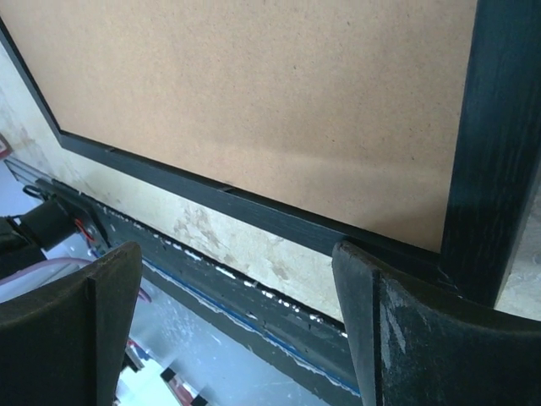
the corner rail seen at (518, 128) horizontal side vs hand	right
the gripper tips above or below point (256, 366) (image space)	above
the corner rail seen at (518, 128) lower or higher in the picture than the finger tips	higher
